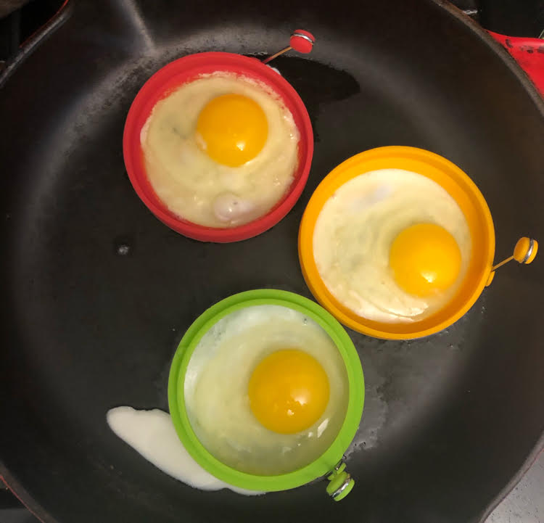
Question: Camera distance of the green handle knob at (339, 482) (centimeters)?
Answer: ~28.8 centimeters

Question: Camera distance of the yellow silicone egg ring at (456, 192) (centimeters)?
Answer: ~33.5 centimeters

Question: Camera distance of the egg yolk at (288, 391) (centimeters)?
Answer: ~29.9 centimeters

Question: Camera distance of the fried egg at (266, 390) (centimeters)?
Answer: ~30.3 centimeters

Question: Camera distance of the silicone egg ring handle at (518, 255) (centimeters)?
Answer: ~30.4 centimeters

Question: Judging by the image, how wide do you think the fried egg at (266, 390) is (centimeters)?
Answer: ~8.6 centimeters

